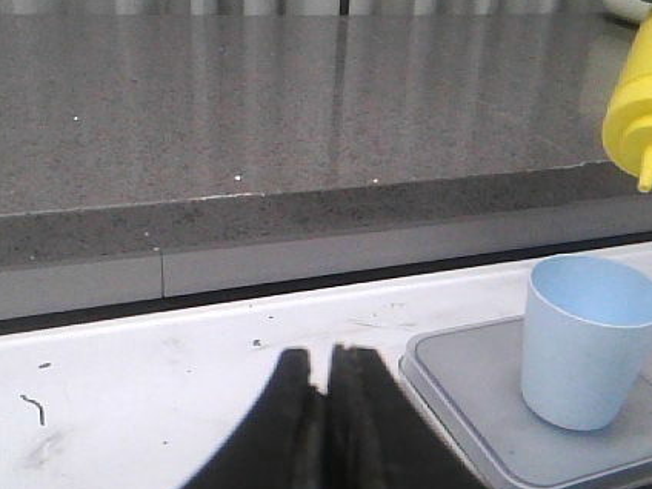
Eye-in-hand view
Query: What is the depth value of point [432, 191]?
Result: Around 0.623 m.
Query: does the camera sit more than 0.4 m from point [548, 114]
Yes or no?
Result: Yes.
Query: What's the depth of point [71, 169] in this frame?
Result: Around 0.587 m.
